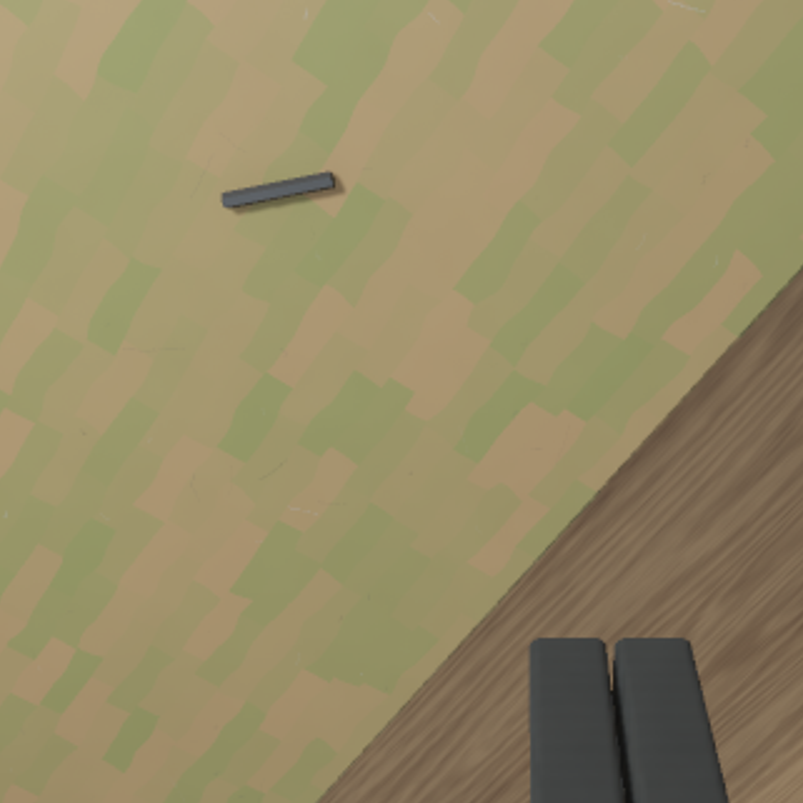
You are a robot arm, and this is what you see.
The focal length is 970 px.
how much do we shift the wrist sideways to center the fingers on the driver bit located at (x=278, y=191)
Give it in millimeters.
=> left 86
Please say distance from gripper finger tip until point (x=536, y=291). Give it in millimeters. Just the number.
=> 211
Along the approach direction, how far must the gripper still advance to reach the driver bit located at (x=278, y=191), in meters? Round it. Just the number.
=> 0.20
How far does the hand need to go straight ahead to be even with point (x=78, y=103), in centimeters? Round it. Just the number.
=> 21
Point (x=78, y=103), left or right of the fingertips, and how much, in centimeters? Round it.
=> left 15
